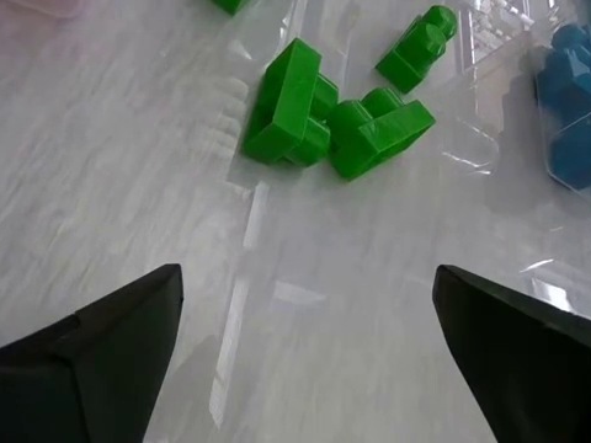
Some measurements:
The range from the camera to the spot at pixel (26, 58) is 173 millimetres.
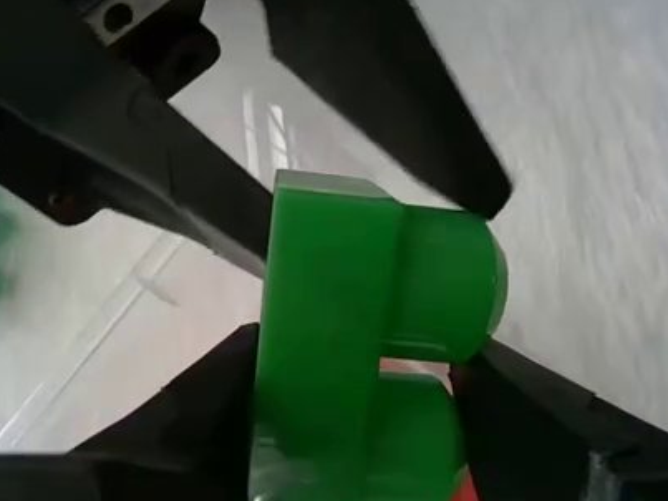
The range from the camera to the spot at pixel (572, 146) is 321 millimetres.
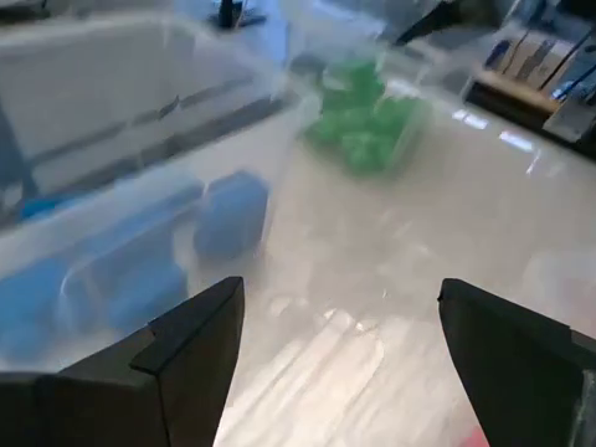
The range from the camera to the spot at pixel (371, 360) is 311 millimetres.
